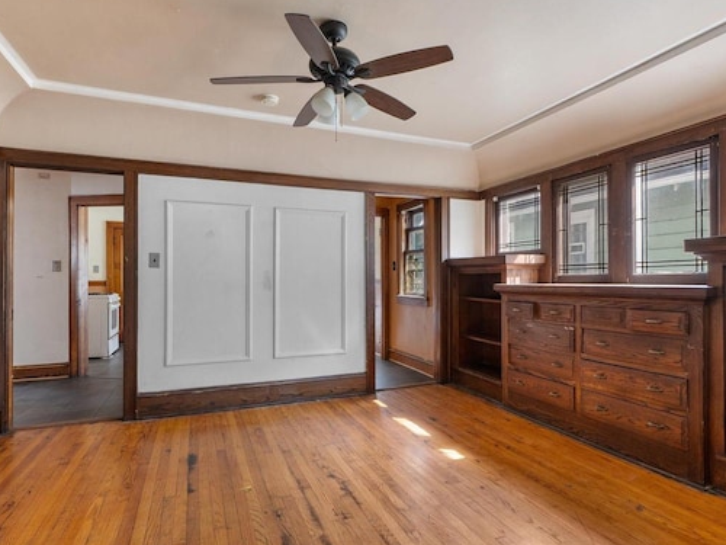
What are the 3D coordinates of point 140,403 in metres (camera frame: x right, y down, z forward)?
(-1.86, 1.09, 3.77)

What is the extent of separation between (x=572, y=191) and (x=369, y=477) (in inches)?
122

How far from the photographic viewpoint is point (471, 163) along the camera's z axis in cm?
494

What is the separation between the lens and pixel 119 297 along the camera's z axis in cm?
733

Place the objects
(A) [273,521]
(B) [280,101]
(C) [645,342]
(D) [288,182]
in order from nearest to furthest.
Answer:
(A) [273,521]
(C) [645,342]
(B) [280,101]
(D) [288,182]

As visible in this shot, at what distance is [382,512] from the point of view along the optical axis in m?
2.27

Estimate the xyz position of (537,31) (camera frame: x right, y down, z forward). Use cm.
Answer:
(102, -140, 251)

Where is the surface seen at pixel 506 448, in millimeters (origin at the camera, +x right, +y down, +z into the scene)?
(1006, 1229, 3068)

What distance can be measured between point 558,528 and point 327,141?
3526 millimetres

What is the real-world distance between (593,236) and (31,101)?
465 cm

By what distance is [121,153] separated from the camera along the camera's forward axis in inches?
146

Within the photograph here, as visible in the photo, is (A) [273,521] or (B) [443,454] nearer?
(A) [273,521]

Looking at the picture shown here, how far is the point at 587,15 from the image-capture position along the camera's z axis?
7.61 ft

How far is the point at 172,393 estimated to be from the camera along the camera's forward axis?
3.86 metres

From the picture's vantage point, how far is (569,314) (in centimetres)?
331

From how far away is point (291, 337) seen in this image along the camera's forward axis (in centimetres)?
426

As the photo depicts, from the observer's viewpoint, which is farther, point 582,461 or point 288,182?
point 288,182

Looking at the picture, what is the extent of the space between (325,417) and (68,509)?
1.87 metres

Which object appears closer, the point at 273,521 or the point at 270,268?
the point at 273,521

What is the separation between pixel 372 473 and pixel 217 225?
2499 mm

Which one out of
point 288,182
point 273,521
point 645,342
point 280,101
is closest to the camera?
point 273,521

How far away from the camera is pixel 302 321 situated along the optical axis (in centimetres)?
431

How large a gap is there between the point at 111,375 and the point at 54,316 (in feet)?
3.03
